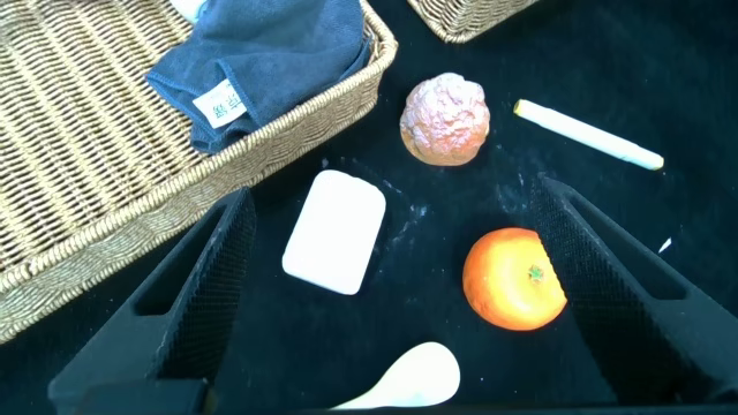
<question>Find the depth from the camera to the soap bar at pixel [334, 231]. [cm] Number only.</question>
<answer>27.3</answer>
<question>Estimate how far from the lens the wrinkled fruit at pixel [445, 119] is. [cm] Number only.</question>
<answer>28.4</answer>
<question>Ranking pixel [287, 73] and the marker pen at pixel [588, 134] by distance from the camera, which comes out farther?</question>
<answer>marker pen at pixel [588, 134]</answer>
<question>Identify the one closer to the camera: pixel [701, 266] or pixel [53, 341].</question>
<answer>pixel [53, 341]</answer>
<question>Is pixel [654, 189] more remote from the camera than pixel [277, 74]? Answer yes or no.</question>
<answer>Yes</answer>
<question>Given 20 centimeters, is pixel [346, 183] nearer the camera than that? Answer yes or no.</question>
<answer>No</answer>
